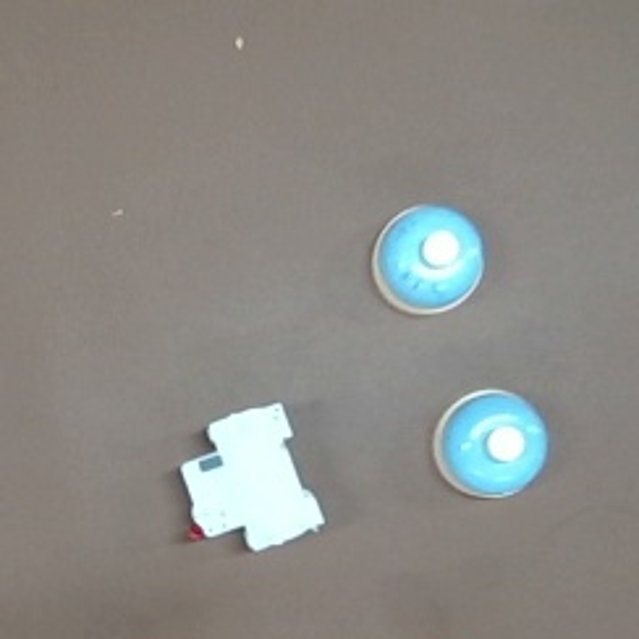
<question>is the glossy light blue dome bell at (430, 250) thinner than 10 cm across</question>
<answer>yes</answer>
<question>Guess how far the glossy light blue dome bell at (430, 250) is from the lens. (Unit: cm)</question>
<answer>Roughly 57.2 cm from the viewpoint.</answer>
